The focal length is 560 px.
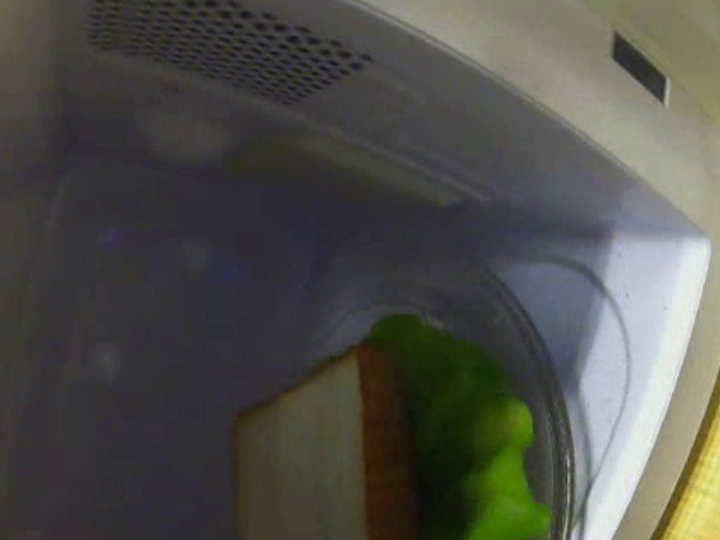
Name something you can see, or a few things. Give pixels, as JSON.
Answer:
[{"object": "sandwich", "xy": [384, 482]}, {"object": "glass turntable", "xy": [575, 369]}]

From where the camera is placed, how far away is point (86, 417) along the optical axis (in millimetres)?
329

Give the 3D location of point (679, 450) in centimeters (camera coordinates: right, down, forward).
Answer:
(10.6, 6.2, 14.9)

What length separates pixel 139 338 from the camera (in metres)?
0.364

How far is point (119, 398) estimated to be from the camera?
0.345 meters

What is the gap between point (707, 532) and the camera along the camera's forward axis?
0.490 feet

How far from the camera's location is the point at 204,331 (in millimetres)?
388

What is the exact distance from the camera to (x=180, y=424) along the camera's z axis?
361 millimetres

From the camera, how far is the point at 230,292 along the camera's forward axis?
400 mm

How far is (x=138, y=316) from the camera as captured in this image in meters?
0.367
